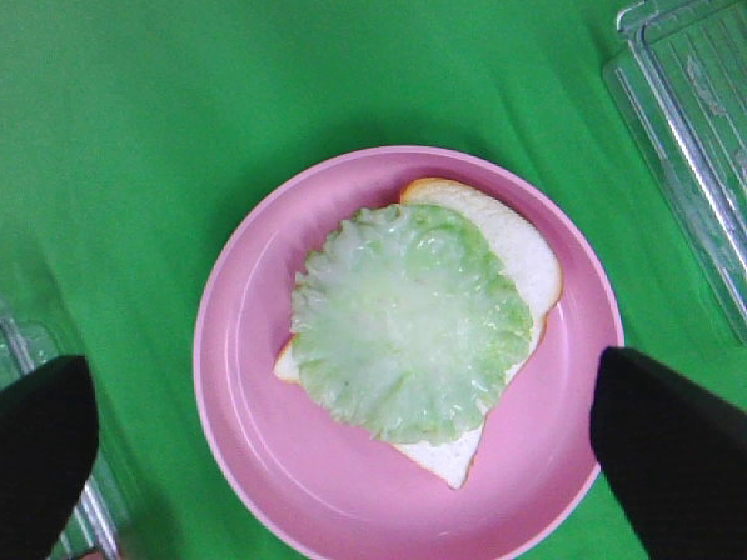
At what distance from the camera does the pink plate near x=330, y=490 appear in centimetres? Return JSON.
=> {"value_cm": 31}
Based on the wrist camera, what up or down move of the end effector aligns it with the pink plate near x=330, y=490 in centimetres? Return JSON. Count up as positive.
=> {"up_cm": -16}
